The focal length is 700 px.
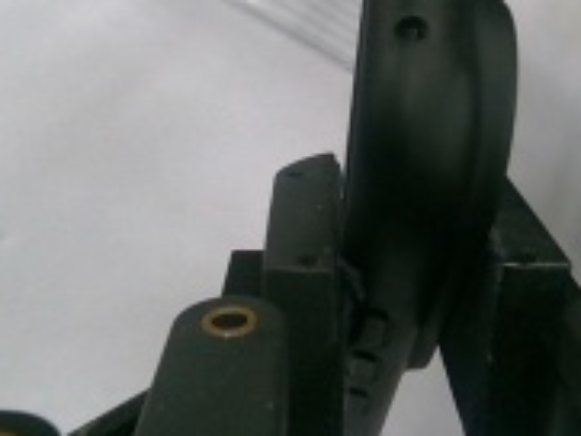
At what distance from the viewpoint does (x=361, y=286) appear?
8.8 centimetres

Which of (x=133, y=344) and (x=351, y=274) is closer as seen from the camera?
(x=351, y=274)

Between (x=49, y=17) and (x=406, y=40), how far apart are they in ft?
0.83

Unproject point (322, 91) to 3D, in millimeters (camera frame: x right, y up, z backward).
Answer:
(15, 59, -324)

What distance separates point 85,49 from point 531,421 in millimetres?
256

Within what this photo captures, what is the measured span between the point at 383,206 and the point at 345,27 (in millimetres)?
286

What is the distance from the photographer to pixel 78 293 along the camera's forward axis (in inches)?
9.43

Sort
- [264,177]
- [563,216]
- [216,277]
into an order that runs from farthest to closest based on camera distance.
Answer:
[563,216]
[264,177]
[216,277]

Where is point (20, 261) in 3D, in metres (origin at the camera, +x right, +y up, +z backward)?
(-0.091, -0.015, -0.238)

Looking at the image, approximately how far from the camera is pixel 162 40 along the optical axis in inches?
12.10

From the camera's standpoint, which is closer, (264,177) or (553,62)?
(264,177)

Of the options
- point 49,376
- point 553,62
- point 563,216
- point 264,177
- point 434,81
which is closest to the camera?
point 434,81

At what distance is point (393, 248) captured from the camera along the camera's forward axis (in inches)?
3.26

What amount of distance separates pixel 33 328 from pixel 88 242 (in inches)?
1.44

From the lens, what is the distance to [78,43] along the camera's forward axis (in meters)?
0.29

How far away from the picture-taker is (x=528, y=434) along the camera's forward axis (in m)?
0.08

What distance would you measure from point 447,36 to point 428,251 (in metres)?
0.03

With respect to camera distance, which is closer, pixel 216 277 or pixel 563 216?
pixel 216 277

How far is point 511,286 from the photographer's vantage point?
0.08 meters

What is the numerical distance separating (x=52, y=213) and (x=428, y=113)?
0.661 ft

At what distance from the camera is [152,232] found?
0.26m

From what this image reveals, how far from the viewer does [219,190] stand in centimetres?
27.9

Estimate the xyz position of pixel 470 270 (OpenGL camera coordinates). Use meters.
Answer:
(0.022, -0.006, -0.085)
